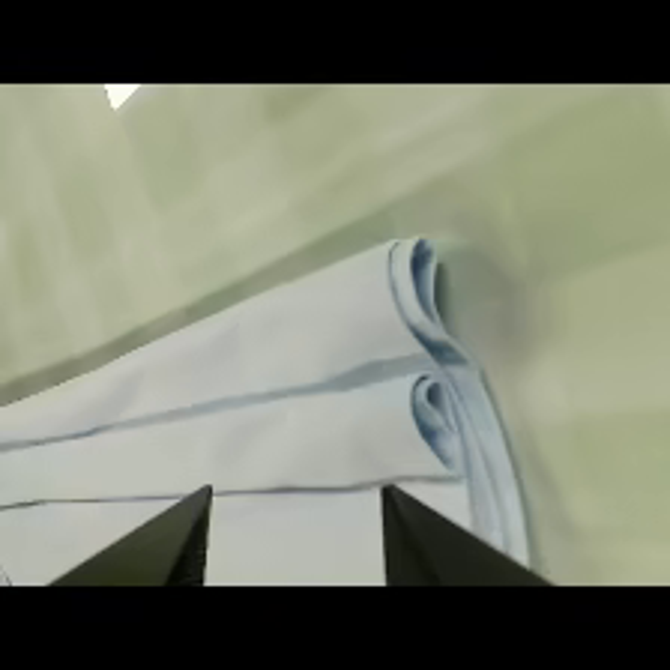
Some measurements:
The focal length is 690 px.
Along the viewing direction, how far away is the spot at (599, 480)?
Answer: 7.8 inches.
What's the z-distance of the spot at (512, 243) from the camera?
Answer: 7.6 inches.
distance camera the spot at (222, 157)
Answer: 10.1 inches.
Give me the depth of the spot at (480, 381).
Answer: 8.4 inches.
